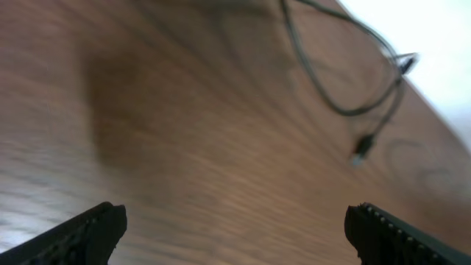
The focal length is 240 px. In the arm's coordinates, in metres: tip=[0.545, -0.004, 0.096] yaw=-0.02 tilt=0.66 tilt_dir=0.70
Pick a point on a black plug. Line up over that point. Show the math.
Black plug: at (366, 140)
Going straight down, the gripper lands at: (168, 171)
Error right in the image ≈ 0.244 m
Error up in the image ≈ 0.017 m
Image right, in the arm's axes = (cos(yaw), sin(yaw)) = (cos(-0.02), sin(-0.02)) = (1.000, -0.020)
Image up, in the arm's axes = (-sin(yaw), cos(yaw)) = (0.020, 1.000)
Move = error right · image right + error up · image up = 0.244 · (1.000, -0.020) + 0.017 · (0.020, 1.000) = (0.244, 0.012) m
Target = tip + move = (0.545, -0.004) + (0.244, 0.012) = (0.789, 0.008) m
Length of the move = √(0.244² + 0.012²) = 0.244 m
Lined up to begin with (within 0.02 m)? 0.244 ≥ 0.02, so no
